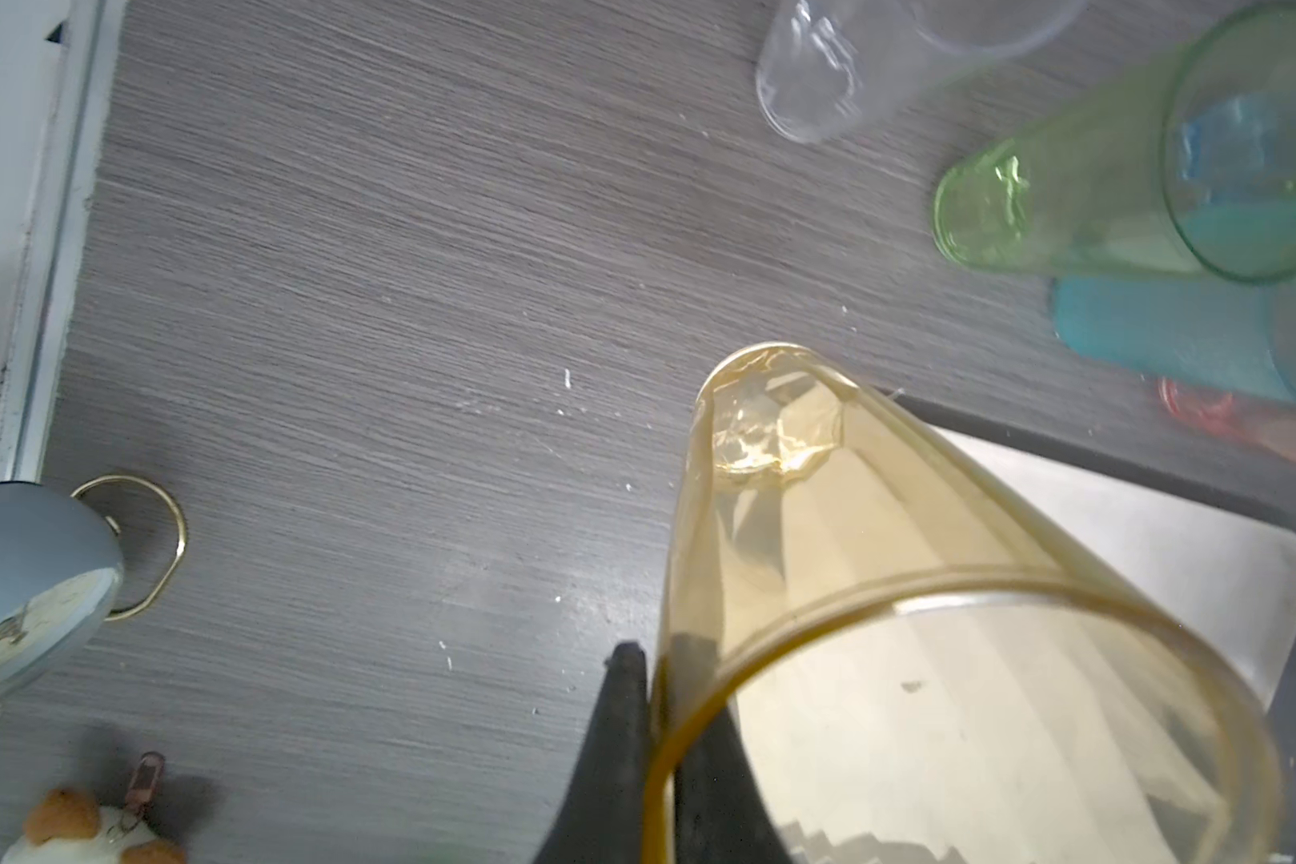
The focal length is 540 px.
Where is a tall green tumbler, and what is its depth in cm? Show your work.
Location: (1136, 186)
Opposite edges: (1113, 81), (1220, 277)
Span in the image = sqrt((1220 - 1113)**2 + (277 - 81)**2) = 223 px
True span ~ 7.5 cm
Distance = focal length * true span / span in the image = 540 * 7.5 / 223 = 18.2 cm
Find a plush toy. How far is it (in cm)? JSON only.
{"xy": [74, 833], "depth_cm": 26.2}
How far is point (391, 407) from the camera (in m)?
0.286
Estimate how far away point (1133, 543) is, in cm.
34.0
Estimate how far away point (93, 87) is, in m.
0.273
